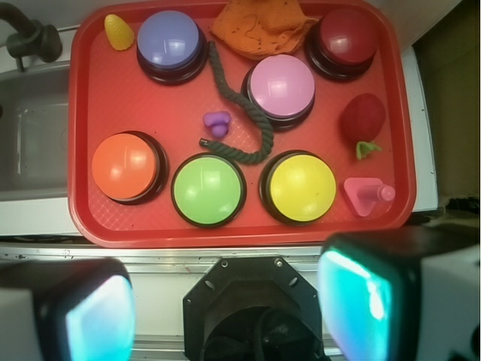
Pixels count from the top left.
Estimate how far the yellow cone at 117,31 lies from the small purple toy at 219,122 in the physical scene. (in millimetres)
They're about 169 mm apart.
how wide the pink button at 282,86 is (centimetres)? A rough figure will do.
Best guess: 7 cm.
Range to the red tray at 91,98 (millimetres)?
Roughly 301 mm.
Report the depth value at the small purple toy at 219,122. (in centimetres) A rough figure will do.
Depth: 27 cm.
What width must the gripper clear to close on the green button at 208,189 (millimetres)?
roughly 81 mm
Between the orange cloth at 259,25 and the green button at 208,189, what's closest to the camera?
Going with the green button.
